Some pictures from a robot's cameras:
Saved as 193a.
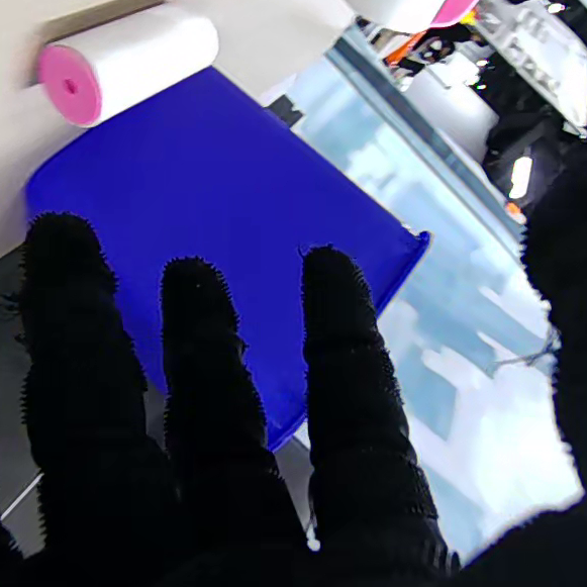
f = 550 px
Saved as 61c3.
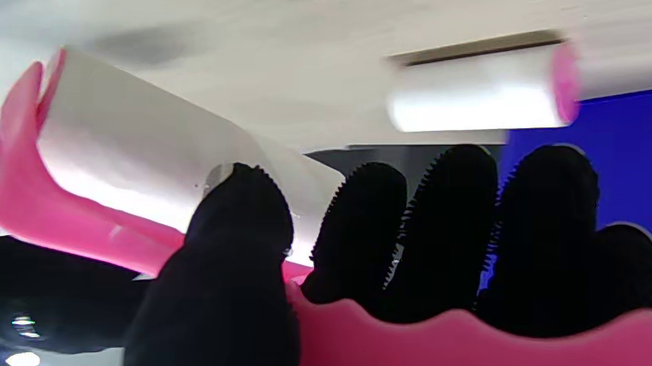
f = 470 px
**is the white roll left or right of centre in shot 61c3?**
right

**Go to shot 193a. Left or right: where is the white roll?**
left

